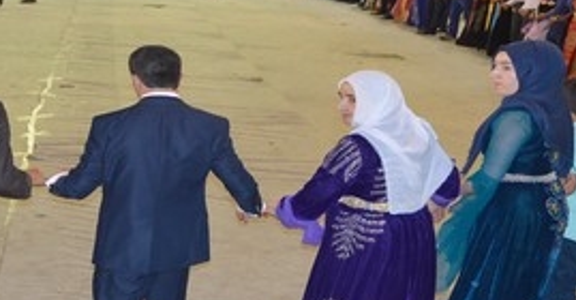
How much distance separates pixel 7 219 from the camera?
19.1ft

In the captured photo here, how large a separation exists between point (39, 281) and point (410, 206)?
2.00 m

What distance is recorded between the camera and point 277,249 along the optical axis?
571 centimetres

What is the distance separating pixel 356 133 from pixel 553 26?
33.3 ft

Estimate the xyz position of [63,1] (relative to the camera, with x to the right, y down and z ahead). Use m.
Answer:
(-3.87, -2.56, 19.37)

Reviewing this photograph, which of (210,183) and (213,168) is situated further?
(210,183)

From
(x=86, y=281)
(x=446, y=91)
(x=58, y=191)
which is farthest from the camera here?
(x=446, y=91)

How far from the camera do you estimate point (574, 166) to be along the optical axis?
4363 mm

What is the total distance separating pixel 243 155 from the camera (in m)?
7.90

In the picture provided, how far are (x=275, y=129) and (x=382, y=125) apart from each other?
5.31 m

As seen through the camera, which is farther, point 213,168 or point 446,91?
point 446,91

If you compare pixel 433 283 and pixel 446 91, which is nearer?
pixel 433 283

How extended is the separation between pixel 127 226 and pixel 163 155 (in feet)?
0.80

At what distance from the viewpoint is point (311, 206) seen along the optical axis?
3.56m

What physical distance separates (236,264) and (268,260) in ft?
0.62

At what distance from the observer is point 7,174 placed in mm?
3314

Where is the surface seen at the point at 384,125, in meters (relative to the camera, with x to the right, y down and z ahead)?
(0.29, -0.08, 3.52)

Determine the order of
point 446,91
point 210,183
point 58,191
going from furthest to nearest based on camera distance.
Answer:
point 446,91, point 210,183, point 58,191

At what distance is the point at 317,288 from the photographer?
3.70 m

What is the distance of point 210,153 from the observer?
3467 mm

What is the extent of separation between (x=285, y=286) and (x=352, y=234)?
1.60m

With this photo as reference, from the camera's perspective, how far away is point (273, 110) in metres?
9.64

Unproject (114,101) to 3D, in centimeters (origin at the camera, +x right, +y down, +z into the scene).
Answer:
(-142, -39, 929)
